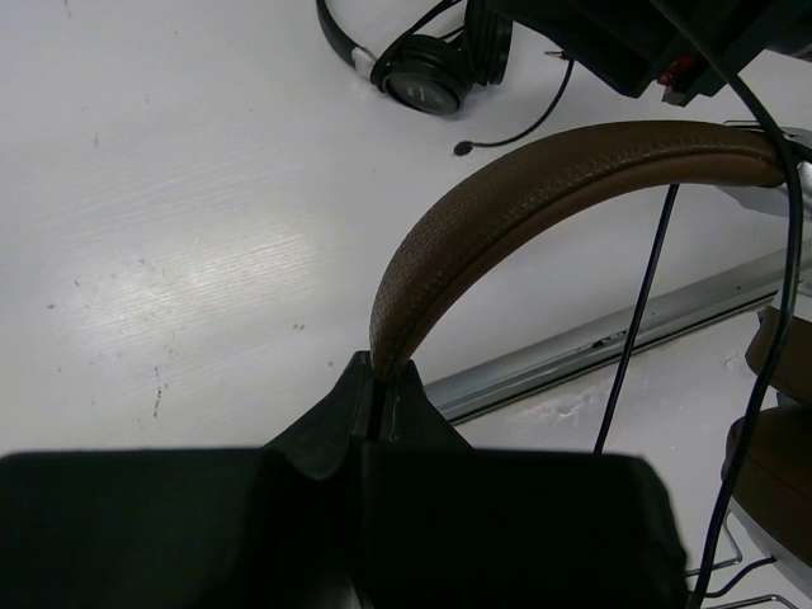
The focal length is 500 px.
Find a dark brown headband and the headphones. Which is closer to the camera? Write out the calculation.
Dark brown headband: pixel (548, 180), depth ~ 10.5 cm
Headphones: pixel (426, 72), depth ~ 36.2 cm
Compare the depths: 10.5 < 36.2
Closer to the camera: dark brown headband
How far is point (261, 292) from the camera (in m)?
0.41
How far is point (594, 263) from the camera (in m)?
0.46
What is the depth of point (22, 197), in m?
0.37
